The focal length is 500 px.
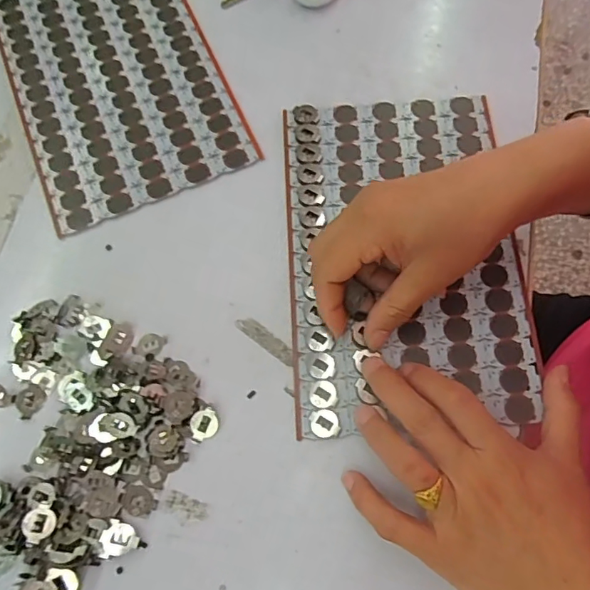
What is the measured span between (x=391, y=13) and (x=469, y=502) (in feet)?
1.30

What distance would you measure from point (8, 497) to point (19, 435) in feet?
0.12

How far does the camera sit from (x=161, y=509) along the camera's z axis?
0.971 feet

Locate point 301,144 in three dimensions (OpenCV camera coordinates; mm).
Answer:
(6, -112, 384)

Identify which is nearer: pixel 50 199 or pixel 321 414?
pixel 321 414

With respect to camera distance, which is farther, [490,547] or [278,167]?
[278,167]

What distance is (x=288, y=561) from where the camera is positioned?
277 mm

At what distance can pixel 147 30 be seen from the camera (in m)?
0.45

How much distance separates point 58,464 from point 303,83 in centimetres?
32.4

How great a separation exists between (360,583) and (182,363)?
171 millimetres

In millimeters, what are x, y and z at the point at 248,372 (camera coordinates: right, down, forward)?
(-29, 50, 325)

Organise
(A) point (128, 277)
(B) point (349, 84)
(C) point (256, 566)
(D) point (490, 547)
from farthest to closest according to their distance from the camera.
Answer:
(B) point (349, 84) → (A) point (128, 277) → (C) point (256, 566) → (D) point (490, 547)

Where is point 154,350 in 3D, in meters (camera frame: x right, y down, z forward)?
(-0.090, 0.037, 0.336)

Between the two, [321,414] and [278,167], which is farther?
[278,167]

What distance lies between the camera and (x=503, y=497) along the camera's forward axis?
0.804 feet

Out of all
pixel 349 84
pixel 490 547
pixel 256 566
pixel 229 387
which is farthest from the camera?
pixel 349 84

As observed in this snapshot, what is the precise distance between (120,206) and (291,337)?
6.35 inches

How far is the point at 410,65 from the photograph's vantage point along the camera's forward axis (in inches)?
16.16

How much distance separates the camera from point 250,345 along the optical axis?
33.2cm

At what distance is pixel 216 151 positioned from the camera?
1.285ft

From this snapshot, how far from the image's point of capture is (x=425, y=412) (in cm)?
27.1

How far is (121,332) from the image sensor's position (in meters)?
0.34

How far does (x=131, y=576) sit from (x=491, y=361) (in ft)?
0.81
